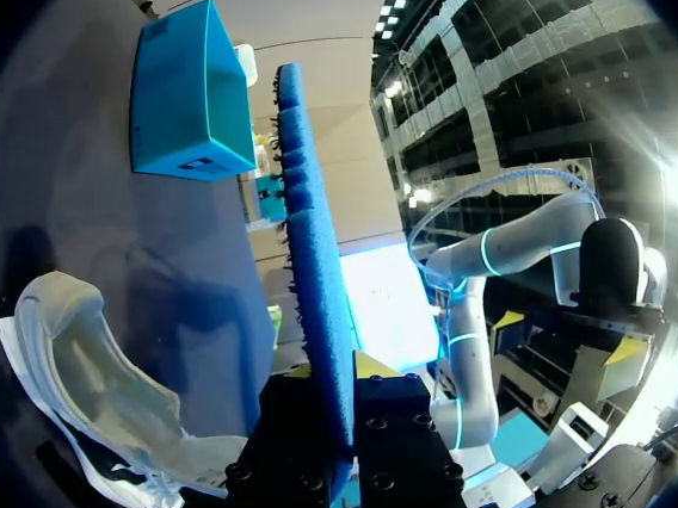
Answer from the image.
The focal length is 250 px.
**Please estimate how far the spot at (408, 49) lies from the insole at pixel (308, 259). (Unit: feet) Reply in plain English.**
approx 23.2 feet

**Depth order question: does the spot at (289, 48) come after the insole at pixel (308, 259) going away from the camera? Yes or no?**
Yes.

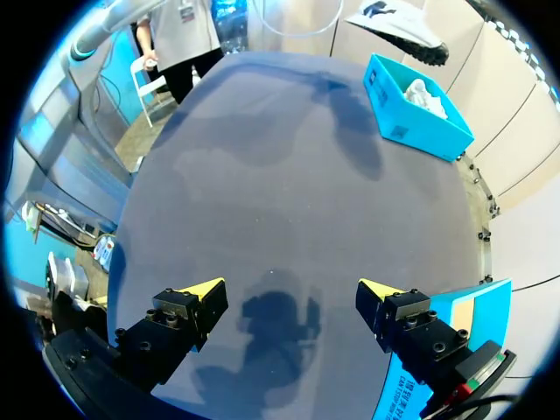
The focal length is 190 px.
**Please estimate how far the spot at (354, 154) lies from the spot at (285, 258). (Unit: feet) Reply in plain English.**
approx 0.9 feet

**Depth order question: does the spot at (213, 269) come after the spot at (296, 163) going away from the camera? Yes or no?**
No.

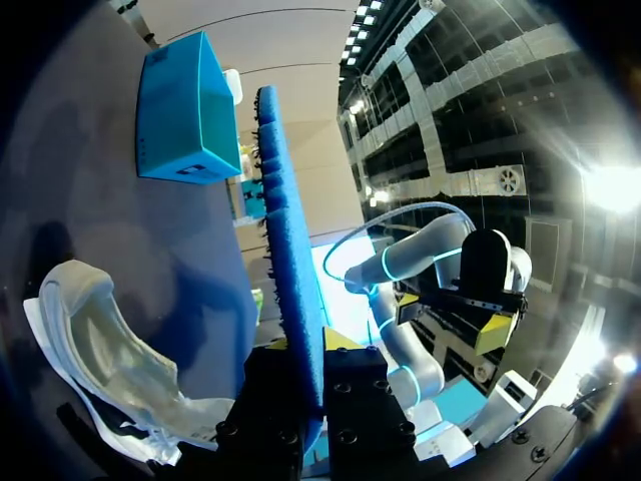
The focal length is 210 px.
**Please estimate how far the spot at (406, 355) lies from the insole at pixel (288, 260). (Unit: feet) Reply in plain English.**
approx 1.9 feet

**Depth order question: does the spot at (406, 355) come after the insole at pixel (288, 260) going away from the camera? Yes or no?**
Yes.

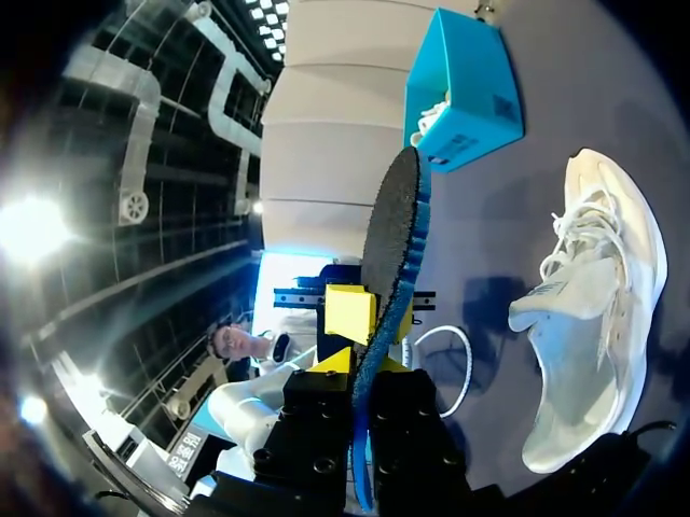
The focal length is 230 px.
**Please estimate how far the spot at (361, 100) lies from the spot at (300, 235). (Unit: feet) Reply in plain English.**
approx 4.3 feet

**Depth order question: does the spot at (272, 250) come after the spot at (361, 100) going away from the camera? Yes or no?**
Yes.

